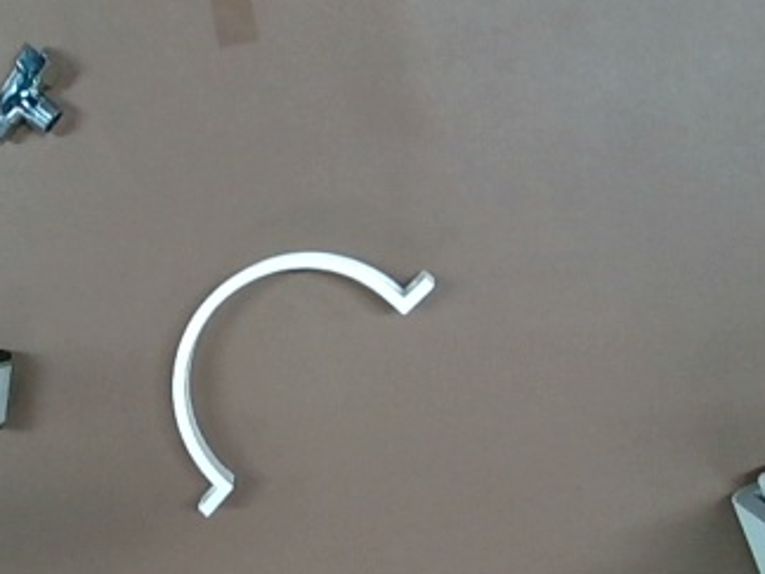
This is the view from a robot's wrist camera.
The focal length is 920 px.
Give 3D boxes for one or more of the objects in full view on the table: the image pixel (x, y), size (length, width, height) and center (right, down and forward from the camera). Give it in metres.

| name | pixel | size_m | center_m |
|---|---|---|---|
| white curved plastic part | [402, 298] | [0.196, 0.091, 0.022] | [-0.070, 0.037, 0.546] |

